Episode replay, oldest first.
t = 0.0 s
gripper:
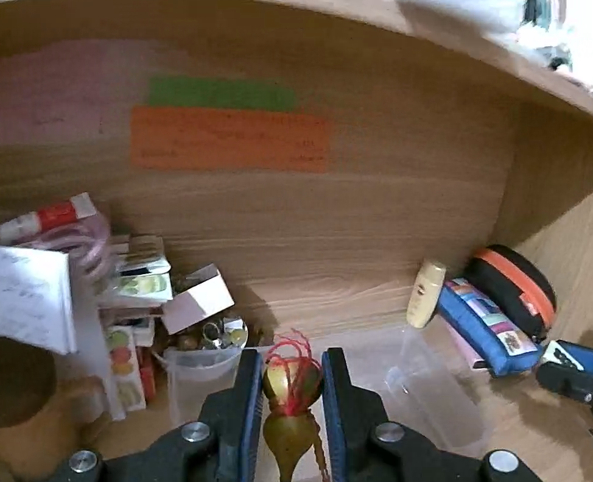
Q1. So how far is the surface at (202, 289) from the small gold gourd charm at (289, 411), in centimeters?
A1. Roughly 24.9 cm.

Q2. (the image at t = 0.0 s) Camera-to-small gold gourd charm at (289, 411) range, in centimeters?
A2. Roughly 10.3 cm.

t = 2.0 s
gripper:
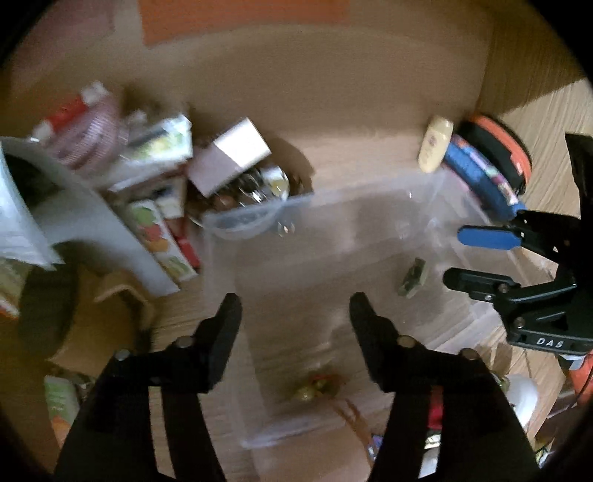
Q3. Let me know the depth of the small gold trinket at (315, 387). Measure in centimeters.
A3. Roughly 15.4 cm.

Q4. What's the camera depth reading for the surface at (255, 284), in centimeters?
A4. Roughly 21.3 cm.

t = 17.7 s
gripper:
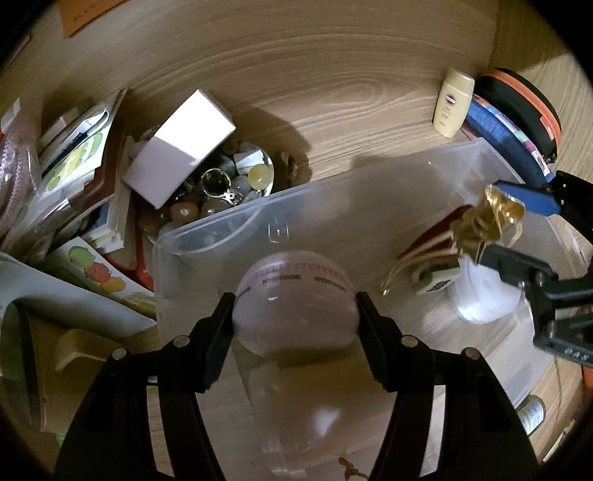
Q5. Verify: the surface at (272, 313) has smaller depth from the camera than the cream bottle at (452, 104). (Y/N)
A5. Y.

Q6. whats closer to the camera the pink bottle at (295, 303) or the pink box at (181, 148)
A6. The pink bottle.

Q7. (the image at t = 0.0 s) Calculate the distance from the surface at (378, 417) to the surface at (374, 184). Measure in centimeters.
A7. Roughly 36.2 cm.

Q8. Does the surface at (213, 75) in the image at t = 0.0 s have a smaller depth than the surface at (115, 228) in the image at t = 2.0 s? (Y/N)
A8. N.

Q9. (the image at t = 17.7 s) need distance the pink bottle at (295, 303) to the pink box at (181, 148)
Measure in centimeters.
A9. Roughly 10.0 cm.

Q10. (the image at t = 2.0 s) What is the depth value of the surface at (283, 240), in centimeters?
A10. Roughly 20.7 cm.

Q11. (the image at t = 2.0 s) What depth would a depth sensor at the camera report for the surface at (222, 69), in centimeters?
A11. Roughly 15.0 cm.

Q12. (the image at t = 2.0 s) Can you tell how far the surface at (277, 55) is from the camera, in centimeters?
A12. Roughly 16.0 cm.

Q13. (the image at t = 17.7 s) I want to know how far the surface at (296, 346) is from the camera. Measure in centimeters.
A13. Roughly 8.4 cm.

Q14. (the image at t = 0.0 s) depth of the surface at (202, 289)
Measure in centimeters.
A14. Roughly 33.6 cm.

